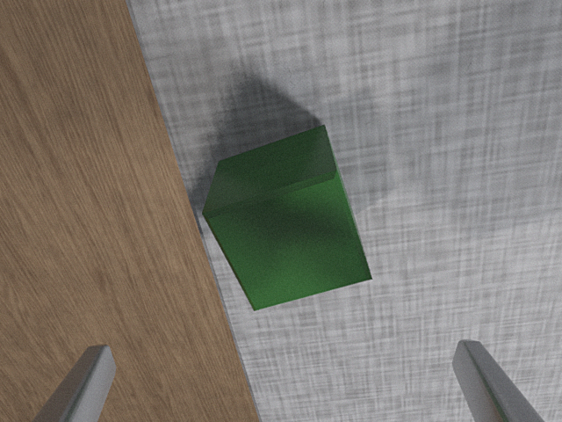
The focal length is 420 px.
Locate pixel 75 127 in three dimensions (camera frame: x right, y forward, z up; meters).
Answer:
(-0.482, 0.978, 0.194)

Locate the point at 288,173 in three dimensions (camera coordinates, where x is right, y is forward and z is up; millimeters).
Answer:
(2, 116, 10)

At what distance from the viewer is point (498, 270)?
0.560 feet

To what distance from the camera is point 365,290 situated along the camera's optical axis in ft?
0.58

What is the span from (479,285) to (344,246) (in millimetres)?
89

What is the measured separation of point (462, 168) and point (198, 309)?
120.6cm

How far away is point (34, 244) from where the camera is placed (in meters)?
1.15

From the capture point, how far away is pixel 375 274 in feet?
0.56

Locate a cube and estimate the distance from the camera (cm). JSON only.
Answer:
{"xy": [286, 221], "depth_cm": 11.4}

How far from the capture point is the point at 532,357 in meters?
0.20

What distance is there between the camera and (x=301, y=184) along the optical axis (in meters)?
0.11

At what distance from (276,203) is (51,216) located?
1161 millimetres

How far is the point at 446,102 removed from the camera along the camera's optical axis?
0.446 feet

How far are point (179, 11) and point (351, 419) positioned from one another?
0.678 feet

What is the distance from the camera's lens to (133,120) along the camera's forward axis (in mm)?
969
